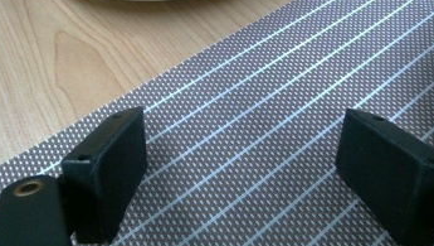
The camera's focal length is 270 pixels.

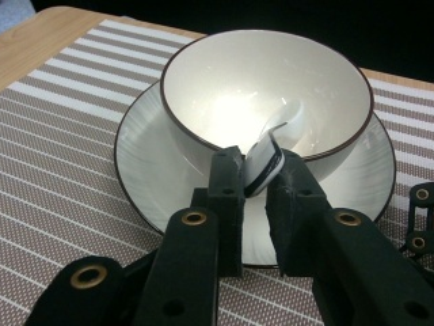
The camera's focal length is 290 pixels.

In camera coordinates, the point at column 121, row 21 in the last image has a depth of 361 mm.
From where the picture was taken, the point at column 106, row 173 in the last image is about 213 mm away.
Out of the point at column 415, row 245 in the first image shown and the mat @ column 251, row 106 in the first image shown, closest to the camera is the point at column 415, row 245 in the first image shown.
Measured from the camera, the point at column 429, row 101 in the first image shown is 117 mm away.
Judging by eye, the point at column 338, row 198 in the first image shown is 99 mm from the camera.
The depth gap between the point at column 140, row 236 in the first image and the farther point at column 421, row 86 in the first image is 28 mm.
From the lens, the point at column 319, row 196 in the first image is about 99 mm away.
